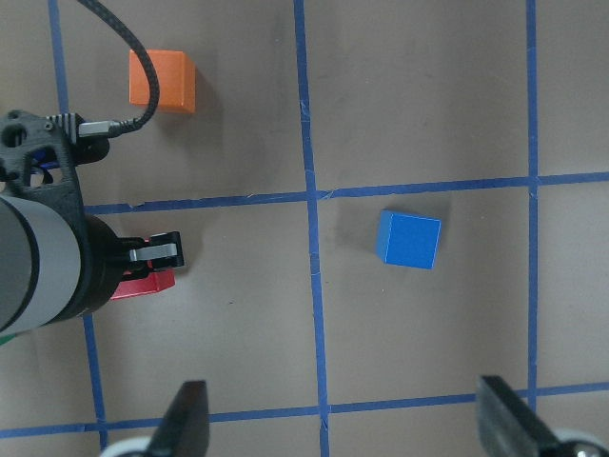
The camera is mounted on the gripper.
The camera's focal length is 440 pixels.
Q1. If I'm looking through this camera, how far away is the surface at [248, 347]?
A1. 480 millimeters

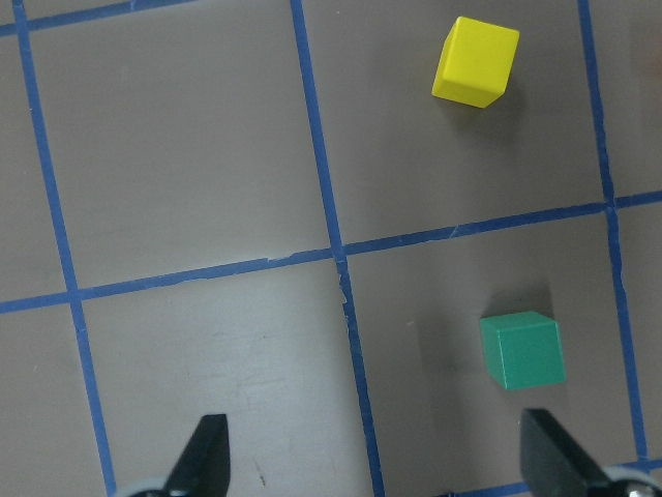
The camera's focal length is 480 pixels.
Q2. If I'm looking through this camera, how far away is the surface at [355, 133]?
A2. 414 millimeters

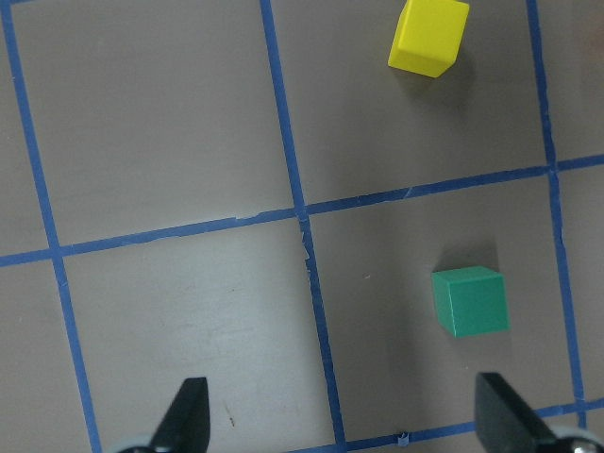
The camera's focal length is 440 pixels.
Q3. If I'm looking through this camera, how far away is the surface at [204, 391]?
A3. 141 millimeters

